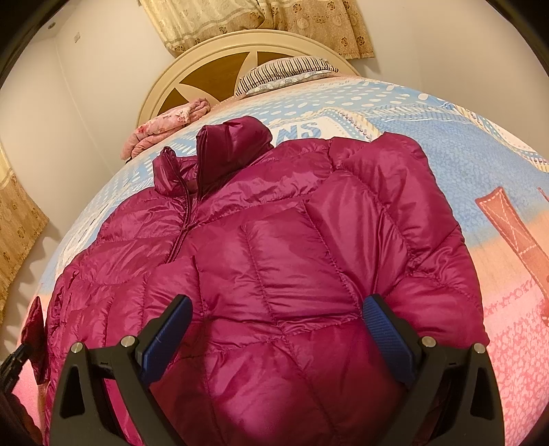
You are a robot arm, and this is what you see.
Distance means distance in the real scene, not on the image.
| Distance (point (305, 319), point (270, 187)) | 122 mm |
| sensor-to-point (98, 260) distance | 190 mm |
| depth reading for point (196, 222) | 203 mm |
